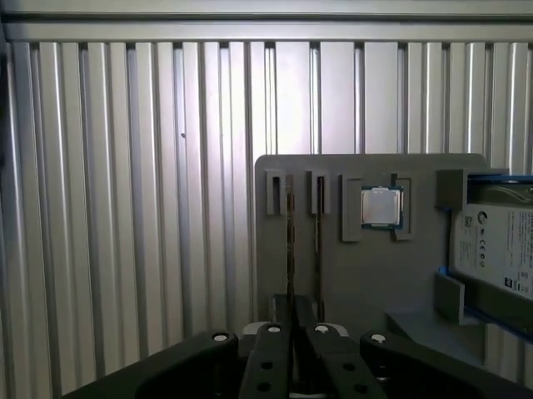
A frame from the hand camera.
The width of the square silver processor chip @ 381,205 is 3 cm.
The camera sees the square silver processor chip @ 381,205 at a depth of 28 cm.
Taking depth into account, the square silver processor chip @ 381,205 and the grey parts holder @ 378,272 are 6 cm apart.
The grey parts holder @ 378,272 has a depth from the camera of 29 cm.
